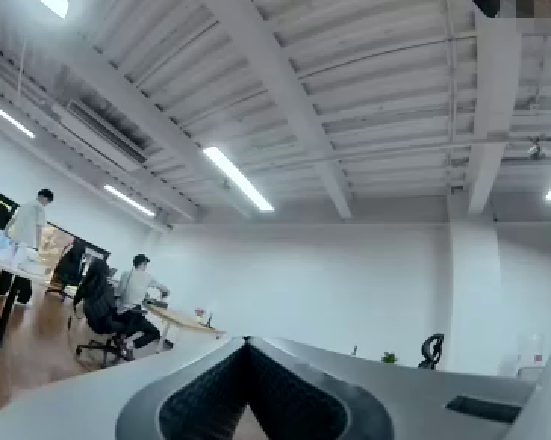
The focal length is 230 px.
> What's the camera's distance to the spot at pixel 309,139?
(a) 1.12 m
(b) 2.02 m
b
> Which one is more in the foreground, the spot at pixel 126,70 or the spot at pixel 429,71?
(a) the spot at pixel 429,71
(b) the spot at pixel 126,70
a
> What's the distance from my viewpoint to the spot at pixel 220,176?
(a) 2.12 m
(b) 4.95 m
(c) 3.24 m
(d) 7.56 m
c
